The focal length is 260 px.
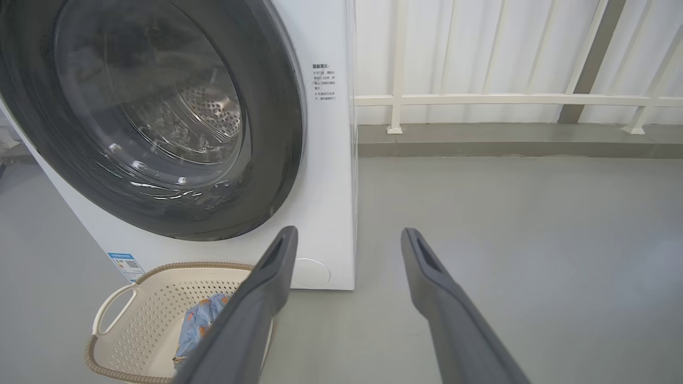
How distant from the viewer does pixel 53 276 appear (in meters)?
0.694

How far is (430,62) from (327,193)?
938 millimetres

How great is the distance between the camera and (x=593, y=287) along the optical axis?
569 mm

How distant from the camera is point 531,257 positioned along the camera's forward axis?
0.657 meters

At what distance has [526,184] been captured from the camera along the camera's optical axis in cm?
92.6

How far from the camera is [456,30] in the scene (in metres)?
1.034

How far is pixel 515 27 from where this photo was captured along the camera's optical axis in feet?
3.283

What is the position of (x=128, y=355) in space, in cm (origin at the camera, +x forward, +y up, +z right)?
(46.1, -30.4, -38.5)

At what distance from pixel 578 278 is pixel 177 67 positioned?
907 mm

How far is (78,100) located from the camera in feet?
1.297

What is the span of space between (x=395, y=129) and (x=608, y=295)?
87.8 centimetres

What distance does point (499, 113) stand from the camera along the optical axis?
1230mm

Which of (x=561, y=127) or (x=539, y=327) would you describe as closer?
(x=539, y=327)

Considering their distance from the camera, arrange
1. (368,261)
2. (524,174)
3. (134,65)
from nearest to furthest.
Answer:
(134,65) → (368,261) → (524,174)

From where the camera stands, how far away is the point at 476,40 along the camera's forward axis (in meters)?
1.043

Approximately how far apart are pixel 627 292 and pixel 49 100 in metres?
1.141

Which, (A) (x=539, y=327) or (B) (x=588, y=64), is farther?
(B) (x=588, y=64)

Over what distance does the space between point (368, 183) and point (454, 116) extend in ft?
1.969

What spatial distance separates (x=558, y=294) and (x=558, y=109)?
101.1cm

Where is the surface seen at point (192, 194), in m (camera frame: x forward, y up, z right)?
(0.445, -0.012, -0.249)

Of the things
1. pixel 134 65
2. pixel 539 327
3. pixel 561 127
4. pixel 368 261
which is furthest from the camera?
pixel 561 127

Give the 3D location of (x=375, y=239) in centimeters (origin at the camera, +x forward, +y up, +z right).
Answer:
(74.5, -14.3, 9.7)

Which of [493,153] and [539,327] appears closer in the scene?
[539,327]
